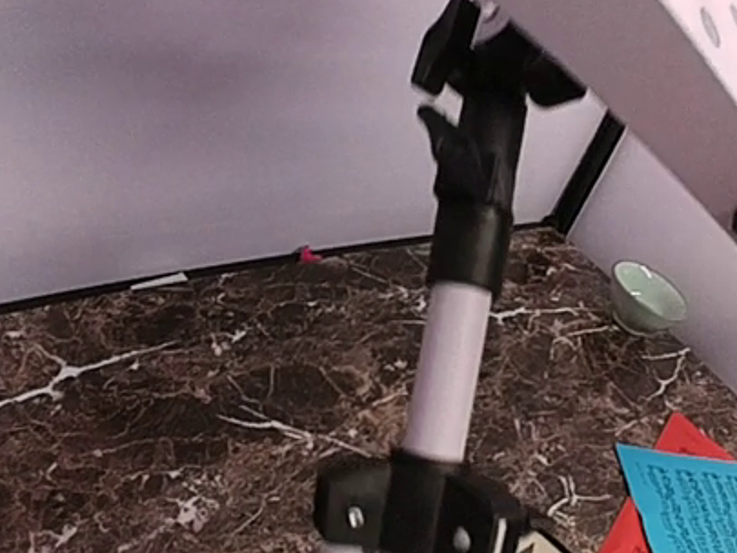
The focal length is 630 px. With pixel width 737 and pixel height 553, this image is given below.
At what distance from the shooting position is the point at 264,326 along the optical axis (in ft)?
1.934

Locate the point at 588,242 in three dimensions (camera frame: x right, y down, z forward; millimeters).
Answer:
(372, -60, 1014)

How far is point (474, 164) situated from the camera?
6.79 inches

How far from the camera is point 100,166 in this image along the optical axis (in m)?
0.514

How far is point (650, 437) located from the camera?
2.035 feet

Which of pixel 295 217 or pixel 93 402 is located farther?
pixel 295 217

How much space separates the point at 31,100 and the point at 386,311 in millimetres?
407

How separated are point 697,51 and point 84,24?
447 millimetres

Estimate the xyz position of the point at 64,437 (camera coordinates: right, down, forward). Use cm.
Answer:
(-23.2, 11.6, 42.5)

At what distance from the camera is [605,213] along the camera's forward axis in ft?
3.222

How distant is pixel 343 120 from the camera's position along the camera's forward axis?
645mm

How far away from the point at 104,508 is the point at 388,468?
30.5cm

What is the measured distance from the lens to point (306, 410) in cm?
52.2

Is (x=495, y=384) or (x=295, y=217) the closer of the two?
(x=495, y=384)

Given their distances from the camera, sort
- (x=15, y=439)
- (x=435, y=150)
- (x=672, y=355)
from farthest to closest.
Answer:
(x=672, y=355), (x=15, y=439), (x=435, y=150)

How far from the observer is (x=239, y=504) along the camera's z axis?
42.9cm

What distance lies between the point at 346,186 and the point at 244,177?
134 mm

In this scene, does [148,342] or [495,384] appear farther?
[495,384]

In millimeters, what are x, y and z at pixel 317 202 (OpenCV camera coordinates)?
(-58, -83, 700)

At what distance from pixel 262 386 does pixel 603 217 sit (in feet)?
2.270

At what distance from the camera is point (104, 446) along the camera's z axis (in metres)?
0.430

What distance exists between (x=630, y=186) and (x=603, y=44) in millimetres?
885

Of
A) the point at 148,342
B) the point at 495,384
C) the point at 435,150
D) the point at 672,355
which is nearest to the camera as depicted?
the point at 435,150
